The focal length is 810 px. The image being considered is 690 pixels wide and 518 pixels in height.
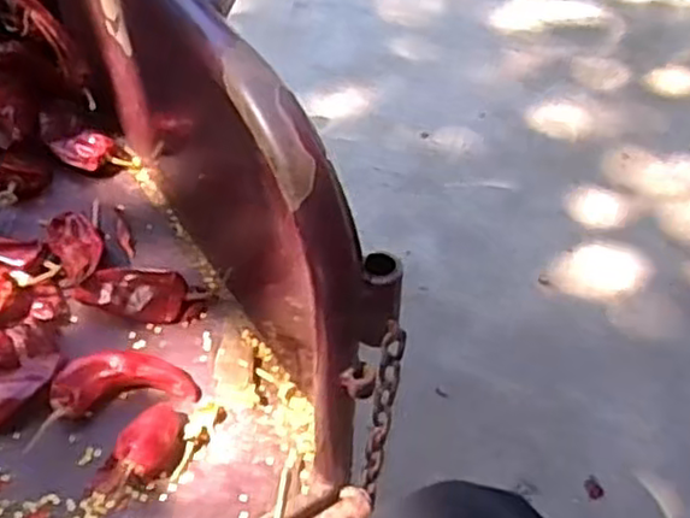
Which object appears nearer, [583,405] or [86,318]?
[86,318]

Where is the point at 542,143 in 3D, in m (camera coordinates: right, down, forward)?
(0.301, -0.175, 1.226)

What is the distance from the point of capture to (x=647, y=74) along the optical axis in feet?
4.38

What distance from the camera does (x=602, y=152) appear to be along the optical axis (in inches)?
47.75

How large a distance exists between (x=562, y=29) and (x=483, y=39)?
0.14 metres

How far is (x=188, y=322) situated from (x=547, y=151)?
0.85 meters

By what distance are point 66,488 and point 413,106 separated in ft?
3.12

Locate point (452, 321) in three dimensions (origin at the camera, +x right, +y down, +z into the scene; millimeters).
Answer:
(146, 85, 1098)

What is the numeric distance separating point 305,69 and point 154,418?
98.6 cm

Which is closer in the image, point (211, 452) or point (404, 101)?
point (211, 452)

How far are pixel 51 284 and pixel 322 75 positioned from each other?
0.89 meters

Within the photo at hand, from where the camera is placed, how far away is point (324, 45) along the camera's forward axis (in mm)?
1363

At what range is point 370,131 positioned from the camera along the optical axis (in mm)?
1236

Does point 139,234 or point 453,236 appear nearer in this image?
point 139,234

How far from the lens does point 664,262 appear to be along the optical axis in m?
1.08

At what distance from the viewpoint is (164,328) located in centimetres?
49.4

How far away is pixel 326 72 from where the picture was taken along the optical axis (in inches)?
52.42

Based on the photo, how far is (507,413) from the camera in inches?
37.50

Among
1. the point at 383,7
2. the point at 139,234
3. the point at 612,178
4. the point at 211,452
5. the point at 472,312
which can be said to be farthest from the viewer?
the point at 383,7

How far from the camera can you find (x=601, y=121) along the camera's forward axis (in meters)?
1.26

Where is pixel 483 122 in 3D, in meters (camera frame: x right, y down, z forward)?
(0.215, -0.212, 1.251)

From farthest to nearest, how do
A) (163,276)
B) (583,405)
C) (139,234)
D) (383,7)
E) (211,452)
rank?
1. (383,7)
2. (583,405)
3. (139,234)
4. (163,276)
5. (211,452)

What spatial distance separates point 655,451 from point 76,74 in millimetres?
707
